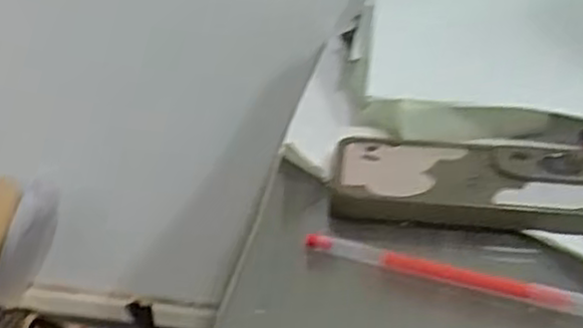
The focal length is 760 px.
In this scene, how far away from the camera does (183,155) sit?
73.3 centimetres

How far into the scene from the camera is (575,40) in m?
0.607

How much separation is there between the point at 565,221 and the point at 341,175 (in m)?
0.122

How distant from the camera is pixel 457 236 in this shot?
1.334 ft

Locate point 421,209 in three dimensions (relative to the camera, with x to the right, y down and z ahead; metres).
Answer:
(0.069, 0.024, 0.405)

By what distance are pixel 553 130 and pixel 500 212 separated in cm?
12.0

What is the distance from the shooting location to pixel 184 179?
755mm

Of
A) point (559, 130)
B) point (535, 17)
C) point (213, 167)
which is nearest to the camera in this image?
point (559, 130)

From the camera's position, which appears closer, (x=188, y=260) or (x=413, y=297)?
(x=413, y=297)

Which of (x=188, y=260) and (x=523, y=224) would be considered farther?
(x=188, y=260)

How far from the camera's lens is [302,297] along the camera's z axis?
376 millimetres

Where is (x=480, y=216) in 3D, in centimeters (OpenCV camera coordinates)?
(9.9, 2.7, 40.2)

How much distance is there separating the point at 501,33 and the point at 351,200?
0.856ft

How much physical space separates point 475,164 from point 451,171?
0.75 inches

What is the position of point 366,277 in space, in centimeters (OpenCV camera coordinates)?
(3.7, 5.5, 37.1)

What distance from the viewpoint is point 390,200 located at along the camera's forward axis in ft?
1.338

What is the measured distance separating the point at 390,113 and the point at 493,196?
0.109 meters

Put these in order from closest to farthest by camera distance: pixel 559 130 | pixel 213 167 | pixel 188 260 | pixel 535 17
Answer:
pixel 559 130
pixel 535 17
pixel 213 167
pixel 188 260

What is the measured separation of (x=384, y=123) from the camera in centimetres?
50.5

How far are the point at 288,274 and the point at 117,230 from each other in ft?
1.516

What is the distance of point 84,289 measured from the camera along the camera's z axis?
857 millimetres

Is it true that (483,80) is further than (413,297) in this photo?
Yes

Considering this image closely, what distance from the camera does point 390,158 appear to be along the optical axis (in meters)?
0.449
